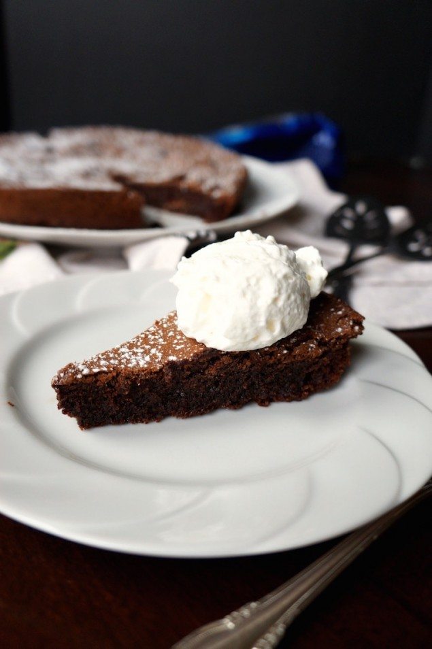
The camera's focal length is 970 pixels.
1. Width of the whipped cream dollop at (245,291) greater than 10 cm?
No
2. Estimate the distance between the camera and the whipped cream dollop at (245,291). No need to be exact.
Approximately 34 cm
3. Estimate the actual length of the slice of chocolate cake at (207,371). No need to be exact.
Approximately 11 cm
